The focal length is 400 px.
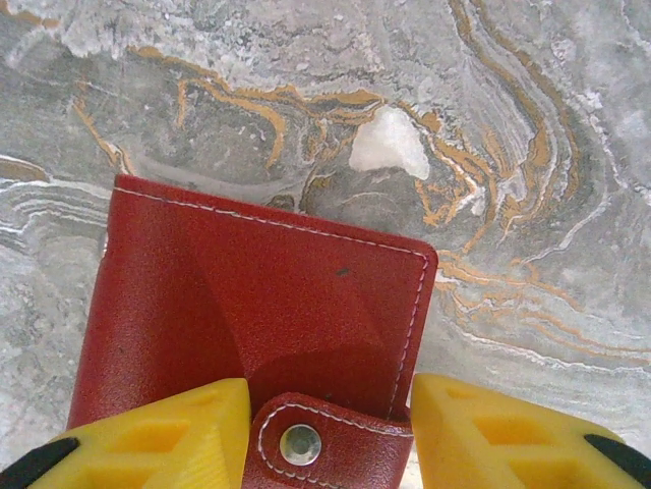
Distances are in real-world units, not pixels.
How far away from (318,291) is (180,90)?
0.199 ft

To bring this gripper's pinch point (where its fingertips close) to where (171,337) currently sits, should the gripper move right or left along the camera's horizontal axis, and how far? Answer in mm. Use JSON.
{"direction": "left", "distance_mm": 35}

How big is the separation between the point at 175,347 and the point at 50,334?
0.04 m

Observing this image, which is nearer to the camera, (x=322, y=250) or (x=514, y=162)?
(x=322, y=250)

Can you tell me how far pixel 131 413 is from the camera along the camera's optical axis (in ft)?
0.24

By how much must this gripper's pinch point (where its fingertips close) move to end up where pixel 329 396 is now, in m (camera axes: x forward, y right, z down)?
(-0.004, -0.001, -0.001)

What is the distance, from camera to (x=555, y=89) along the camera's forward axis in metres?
0.11

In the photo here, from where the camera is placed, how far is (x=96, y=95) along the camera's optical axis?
0.10m

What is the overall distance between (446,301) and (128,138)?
93mm

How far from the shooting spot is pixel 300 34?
3.90 inches

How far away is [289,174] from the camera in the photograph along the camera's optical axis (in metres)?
0.10

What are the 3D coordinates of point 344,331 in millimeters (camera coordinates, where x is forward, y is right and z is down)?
(88, 4, 19)

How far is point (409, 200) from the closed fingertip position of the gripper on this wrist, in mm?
53

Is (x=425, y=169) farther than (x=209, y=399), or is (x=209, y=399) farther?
(x=425, y=169)

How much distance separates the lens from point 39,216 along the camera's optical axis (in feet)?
0.32

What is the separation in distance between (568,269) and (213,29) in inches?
4.50

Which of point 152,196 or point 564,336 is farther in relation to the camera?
point 564,336

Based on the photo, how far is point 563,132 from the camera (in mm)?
108

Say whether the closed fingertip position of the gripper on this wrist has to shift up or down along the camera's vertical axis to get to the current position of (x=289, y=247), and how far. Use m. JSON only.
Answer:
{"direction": "up", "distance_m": 0.035}

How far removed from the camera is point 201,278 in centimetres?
8.6

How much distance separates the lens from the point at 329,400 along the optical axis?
0.294 ft

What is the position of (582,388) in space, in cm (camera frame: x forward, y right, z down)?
(11.5, 7.5, 4.2)

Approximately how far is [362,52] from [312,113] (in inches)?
0.79

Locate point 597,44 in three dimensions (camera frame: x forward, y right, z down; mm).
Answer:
(106, 73, -54)

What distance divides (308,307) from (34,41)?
3.58 inches
